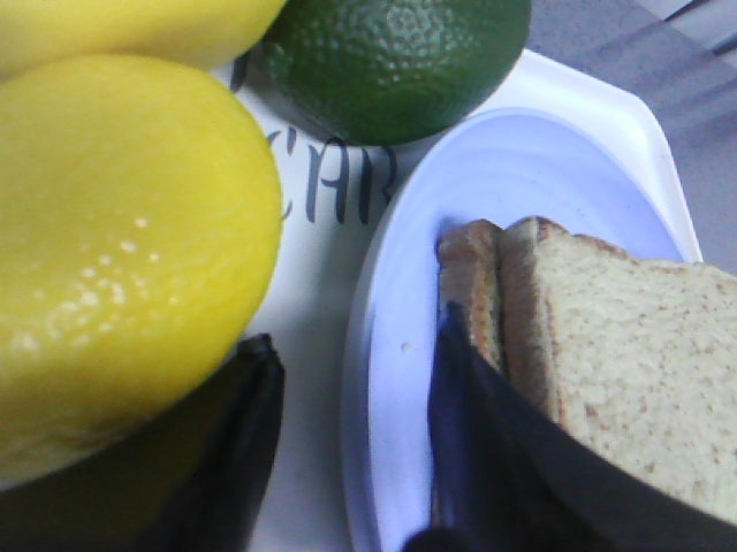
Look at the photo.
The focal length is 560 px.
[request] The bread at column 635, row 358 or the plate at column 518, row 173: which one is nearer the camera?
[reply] The bread, it seems.
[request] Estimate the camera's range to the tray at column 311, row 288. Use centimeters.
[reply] Somewhere near 16.7 cm.
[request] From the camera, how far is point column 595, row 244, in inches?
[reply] Maybe 7.1 in.
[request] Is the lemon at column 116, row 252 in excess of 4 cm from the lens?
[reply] yep
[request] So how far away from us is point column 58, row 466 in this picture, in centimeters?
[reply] Maybe 8.9 cm.
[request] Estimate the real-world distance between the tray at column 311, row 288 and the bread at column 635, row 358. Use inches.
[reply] Close to 3.9 in.
